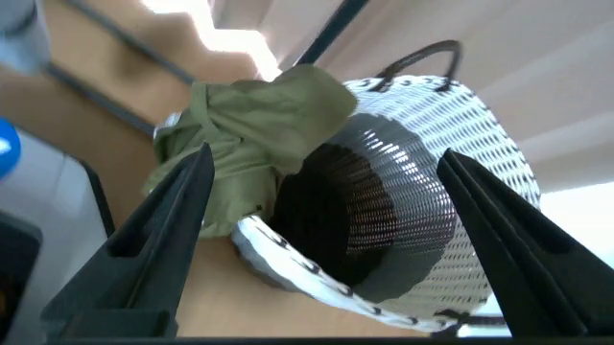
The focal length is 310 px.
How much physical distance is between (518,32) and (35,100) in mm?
907

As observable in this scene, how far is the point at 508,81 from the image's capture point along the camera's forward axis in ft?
2.128

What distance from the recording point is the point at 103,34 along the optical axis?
25.25 inches

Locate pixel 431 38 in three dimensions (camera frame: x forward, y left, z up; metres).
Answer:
(0.595, -0.235, 0.259)

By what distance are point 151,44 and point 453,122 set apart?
637mm

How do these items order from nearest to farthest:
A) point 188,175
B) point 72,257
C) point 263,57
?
point 188,175
point 72,257
point 263,57

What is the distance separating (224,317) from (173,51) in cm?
60.0

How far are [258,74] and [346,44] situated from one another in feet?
0.785

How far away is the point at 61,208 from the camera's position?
1.353ft

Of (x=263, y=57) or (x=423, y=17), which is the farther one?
(x=263, y=57)

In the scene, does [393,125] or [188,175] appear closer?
[188,175]

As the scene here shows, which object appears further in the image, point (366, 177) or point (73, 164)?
point (366, 177)

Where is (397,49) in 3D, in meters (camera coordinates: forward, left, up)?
(0.637, -0.183, 0.255)

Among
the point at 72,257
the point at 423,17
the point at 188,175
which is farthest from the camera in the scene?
the point at 423,17

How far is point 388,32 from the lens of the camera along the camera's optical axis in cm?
61.1

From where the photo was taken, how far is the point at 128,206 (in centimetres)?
64.9

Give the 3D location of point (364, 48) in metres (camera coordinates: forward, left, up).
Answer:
(0.670, -0.120, 0.270)

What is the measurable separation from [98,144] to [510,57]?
0.832 metres

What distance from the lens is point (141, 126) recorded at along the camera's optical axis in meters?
0.662

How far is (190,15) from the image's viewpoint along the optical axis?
726mm

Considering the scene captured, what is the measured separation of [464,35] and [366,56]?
19.3 centimetres

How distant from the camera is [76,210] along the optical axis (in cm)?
41.9

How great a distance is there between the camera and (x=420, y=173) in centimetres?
62.5
